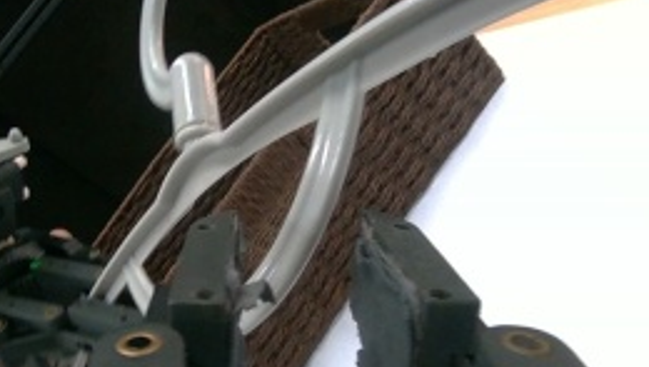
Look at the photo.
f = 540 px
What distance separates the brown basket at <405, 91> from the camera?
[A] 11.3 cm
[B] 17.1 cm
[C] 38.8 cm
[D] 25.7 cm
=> C
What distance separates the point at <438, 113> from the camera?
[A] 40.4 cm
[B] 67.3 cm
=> A
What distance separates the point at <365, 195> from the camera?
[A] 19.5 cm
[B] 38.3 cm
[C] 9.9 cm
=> B
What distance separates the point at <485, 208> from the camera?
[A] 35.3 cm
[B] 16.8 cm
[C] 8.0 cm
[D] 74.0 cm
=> A
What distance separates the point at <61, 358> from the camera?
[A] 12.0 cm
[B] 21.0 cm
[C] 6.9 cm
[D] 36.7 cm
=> B
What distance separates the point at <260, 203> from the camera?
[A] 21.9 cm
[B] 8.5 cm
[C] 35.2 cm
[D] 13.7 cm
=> C
